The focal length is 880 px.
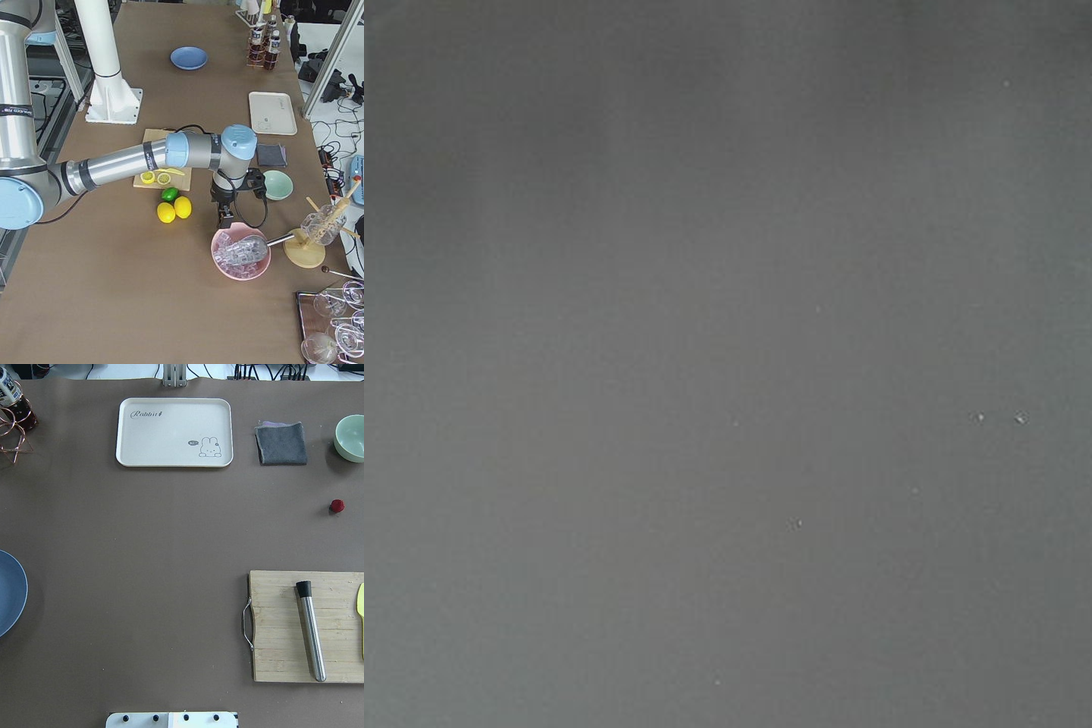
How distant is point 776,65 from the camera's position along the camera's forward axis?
427 millimetres

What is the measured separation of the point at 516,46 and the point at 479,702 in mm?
315

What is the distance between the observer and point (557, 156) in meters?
0.422

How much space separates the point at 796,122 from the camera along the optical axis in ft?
1.398

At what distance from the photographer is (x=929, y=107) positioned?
16.87 inches

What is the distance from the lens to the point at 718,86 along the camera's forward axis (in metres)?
0.426

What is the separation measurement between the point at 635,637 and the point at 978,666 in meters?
0.160

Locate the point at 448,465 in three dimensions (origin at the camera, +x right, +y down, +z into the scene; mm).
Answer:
(-134, 48, 413)

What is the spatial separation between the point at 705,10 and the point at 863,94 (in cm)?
8.5

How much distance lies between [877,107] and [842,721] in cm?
28.8

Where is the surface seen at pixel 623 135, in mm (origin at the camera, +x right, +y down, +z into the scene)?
(-50, -109, 423)

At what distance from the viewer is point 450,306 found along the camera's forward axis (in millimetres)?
417

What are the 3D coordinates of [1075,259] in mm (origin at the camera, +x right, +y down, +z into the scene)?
(160, -48, 427)

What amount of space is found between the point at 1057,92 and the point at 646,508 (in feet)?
0.894

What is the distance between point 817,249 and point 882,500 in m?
0.121

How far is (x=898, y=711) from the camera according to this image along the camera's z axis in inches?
16.30

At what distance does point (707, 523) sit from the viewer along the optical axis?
0.416 m

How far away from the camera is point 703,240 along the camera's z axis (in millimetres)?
422
